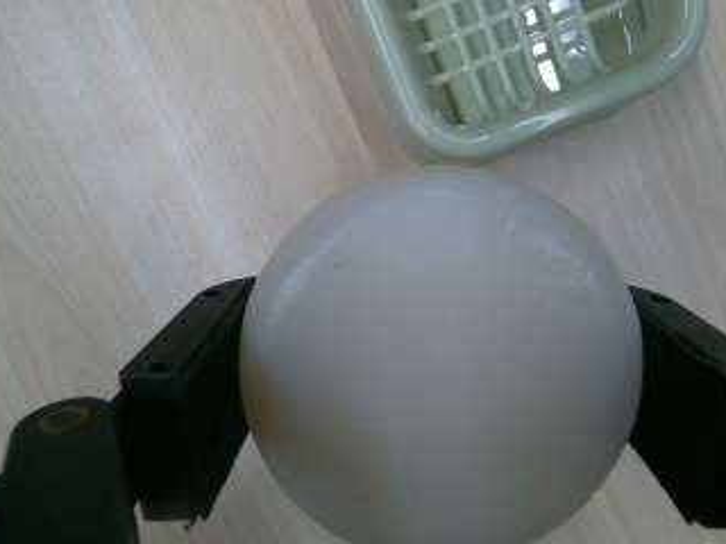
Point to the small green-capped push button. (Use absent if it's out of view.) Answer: absent
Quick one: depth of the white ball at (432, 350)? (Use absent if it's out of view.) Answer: 7.1 cm
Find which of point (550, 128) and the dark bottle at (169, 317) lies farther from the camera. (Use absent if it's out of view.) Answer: absent
